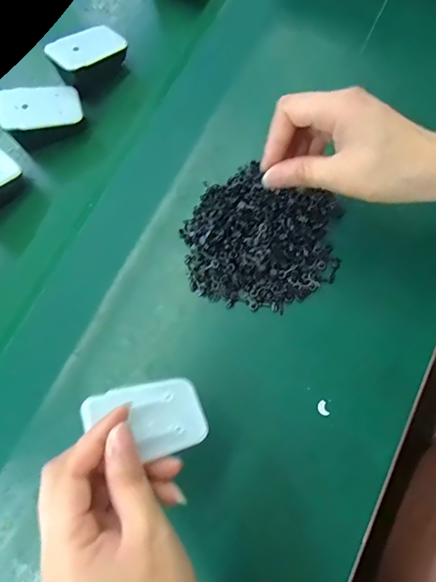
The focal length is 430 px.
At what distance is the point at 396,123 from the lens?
0.25 m

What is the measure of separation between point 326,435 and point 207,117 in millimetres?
296

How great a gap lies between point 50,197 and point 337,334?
11.12 inches

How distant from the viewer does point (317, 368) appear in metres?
0.32

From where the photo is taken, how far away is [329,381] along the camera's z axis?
1.045ft

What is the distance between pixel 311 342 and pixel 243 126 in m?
0.20

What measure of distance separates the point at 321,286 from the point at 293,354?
58 mm

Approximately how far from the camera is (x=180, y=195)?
36.9cm

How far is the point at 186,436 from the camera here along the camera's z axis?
0.26 m

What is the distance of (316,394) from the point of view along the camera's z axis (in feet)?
1.04

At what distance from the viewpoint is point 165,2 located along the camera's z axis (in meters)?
0.44

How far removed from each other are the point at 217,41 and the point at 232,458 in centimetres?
38.4

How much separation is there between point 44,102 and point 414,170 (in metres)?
0.31

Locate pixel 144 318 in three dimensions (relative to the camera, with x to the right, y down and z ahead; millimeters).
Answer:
(-59, 22, 341)

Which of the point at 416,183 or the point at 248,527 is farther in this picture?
the point at 248,527

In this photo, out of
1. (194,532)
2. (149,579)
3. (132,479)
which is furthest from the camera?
(194,532)

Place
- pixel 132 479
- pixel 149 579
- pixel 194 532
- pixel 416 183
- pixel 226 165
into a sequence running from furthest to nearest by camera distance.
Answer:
1. pixel 226 165
2. pixel 194 532
3. pixel 416 183
4. pixel 132 479
5. pixel 149 579

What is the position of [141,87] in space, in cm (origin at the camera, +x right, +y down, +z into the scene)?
(-7.4, -19.6, 41.3)

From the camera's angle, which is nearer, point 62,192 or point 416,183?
point 416,183

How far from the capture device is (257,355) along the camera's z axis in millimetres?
328

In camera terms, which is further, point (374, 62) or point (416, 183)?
point (374, 62)

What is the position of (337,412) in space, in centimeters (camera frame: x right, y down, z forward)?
(8.7, 8.8, 31.1)

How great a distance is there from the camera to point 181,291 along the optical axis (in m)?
0.35
